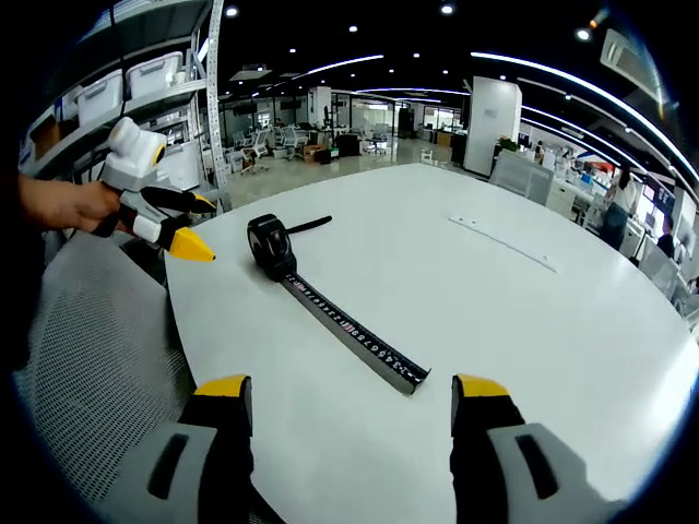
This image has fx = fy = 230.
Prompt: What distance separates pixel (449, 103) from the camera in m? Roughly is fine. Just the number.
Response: 4.7

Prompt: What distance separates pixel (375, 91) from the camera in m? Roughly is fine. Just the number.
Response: 5.0

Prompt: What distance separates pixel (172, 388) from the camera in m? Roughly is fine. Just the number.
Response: 0.2

